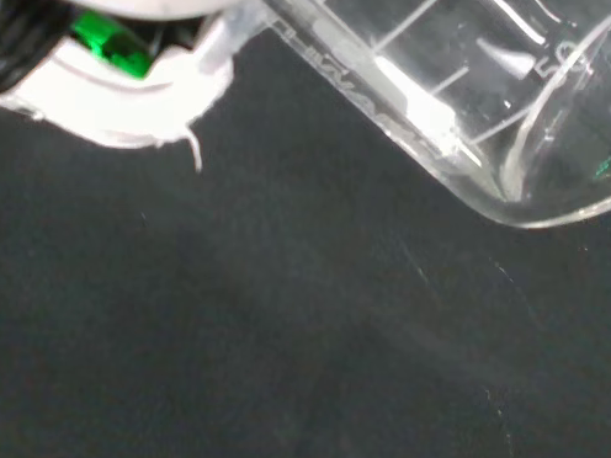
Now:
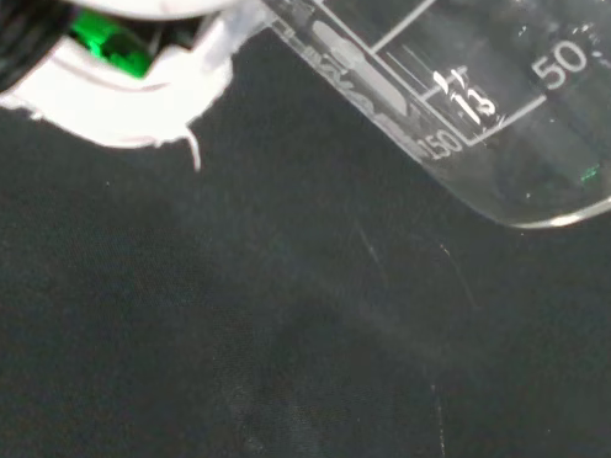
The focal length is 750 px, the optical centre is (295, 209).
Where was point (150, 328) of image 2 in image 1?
[191, 358]
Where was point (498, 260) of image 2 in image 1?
[560, 275]
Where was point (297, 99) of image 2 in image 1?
[329, 122]
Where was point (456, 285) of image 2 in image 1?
[515, 303]
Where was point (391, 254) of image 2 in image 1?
[440, 273]
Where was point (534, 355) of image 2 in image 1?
[610, 375]
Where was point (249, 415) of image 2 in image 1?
[299, 447]
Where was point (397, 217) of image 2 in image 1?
[444, 235]
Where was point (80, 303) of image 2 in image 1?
[119, 335]
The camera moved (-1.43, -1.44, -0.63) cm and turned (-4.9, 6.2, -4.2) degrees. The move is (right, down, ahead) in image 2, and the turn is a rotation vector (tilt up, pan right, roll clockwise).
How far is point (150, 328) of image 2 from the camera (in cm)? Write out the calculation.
Same point in image 1: (191, 358)
Lens distortion: small
With the camera's turn undone = (191, 358) rotated by (4.9, -6.2, 4.2) degrees = (100, 284)
Disparity in x = 100 - 150 = -50 px
Pixels from centre = 100 - 295 = -195 px
Depth = (focal length * move right - pixels from centre * move ahead) / disparity = (750 * (-1.43) - (-195) * (-0.63)) / (-50) = (-1072.5 - 122.85) / (-50) = -1195.35 / (-50) = 23.9 cm
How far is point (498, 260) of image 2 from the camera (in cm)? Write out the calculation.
Same point in image 1: (560, 275)
Lens distortion: small
With the camera's turn undone = (560, 275) rotated by (4.9, -6.2, 4.2) degrees = (468, 225)
Disparity in y = 225 - 260 = -35 px
Pixels from centre = 225 - 209 = 16 px
Depth = (focal length * move down - pixels from centre * move ahead) / disparity = (750 * (-1.44) - 16 * (-0.63)) / (-35) = (-1080 - (-10.08)) / (-35) = -1069.92 / (-35) = 30.6 cm
